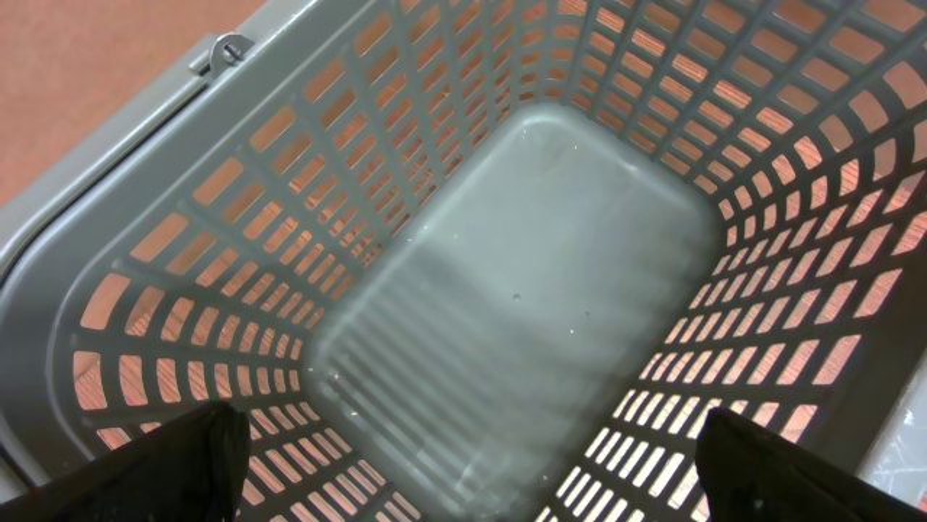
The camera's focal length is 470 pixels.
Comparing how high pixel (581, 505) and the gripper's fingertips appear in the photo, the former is lower.
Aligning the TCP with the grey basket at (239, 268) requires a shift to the left.
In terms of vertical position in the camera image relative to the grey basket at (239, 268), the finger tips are further down.
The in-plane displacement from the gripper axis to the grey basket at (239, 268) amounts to 0.117 m to the left and 0.038 m down.
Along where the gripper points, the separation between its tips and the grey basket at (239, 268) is 0.146 m.
